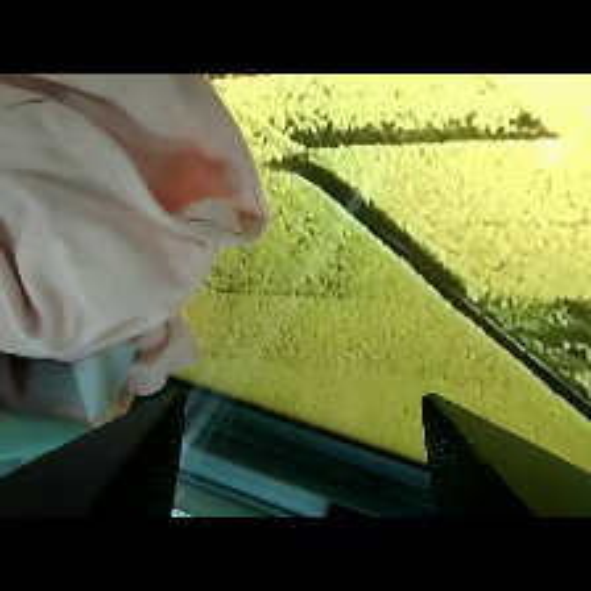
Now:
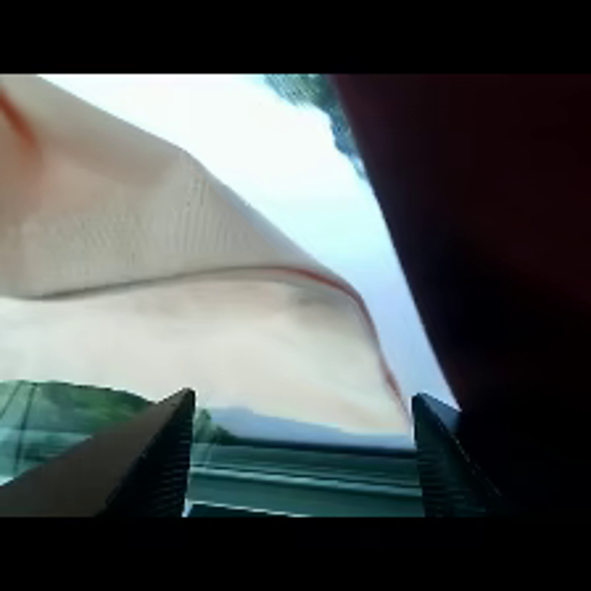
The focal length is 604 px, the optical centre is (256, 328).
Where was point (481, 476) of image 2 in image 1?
on the gripper
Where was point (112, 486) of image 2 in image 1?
on the gripper
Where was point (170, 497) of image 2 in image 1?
on the gripper
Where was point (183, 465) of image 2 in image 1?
on the gripper
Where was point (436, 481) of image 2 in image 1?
on the gripper
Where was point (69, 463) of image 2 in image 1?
on the gripper
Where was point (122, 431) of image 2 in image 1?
on the gripper
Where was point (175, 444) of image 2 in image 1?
on the gripper
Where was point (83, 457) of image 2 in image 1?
on the gripper
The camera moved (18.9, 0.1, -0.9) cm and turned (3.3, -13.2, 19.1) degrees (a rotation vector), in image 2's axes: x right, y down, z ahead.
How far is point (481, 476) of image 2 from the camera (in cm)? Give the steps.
In image 1: it moves with the camera, so can't triangulate
Estimated depth ≈ 12.0 cm
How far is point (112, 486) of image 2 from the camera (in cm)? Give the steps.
In image 1: it moves with the camera, so can't triangulate
Estimated depth ≈ 11.1 cm
